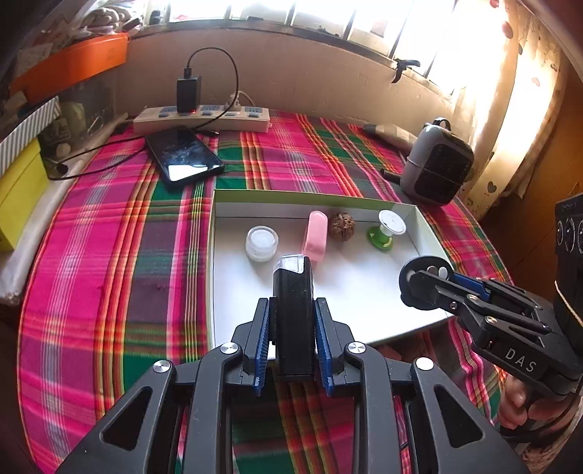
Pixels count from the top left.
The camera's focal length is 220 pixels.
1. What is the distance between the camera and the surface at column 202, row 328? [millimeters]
Roughly 148 millimeters from the viewpoint.
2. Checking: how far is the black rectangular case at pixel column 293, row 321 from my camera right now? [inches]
Roughly 4.1 inches from the viewpoint.
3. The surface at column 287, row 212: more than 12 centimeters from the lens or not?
yes
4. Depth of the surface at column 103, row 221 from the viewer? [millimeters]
It's roughly 177 millimeters from the lens.
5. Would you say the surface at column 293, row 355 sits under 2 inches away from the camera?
no
